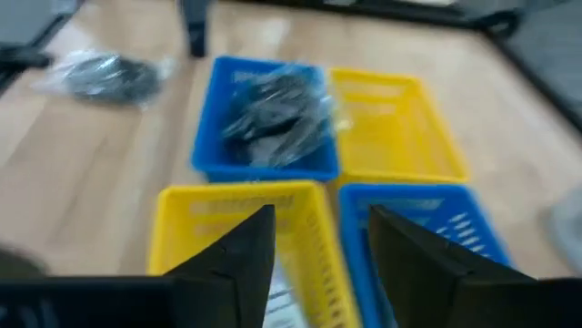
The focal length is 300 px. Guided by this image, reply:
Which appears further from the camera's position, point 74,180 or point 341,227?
point 74,180

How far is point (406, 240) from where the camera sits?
0.076 meters

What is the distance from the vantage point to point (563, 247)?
0.278 m

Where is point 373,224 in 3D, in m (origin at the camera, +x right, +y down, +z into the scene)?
(0.028, 0.020, 0.100)

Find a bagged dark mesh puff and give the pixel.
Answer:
[273,118]

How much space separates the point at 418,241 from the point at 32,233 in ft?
0.902

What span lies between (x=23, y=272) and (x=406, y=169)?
1.045 feet

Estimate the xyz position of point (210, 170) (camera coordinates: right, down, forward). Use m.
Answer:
(-0.059, 0.005, 0.213)

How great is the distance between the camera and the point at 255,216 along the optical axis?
0.093 meters

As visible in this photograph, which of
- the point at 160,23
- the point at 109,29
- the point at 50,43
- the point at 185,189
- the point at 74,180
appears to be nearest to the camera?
the point at 185,189

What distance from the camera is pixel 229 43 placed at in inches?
17.10

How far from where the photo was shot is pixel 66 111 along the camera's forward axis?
30.3cm

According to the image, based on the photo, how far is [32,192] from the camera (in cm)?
24.1

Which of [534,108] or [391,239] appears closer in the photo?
[391,239]

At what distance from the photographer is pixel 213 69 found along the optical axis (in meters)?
0.292

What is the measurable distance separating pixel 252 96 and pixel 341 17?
1.207 feet

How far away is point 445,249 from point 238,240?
5.0 cm

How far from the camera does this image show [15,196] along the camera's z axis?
237 mm
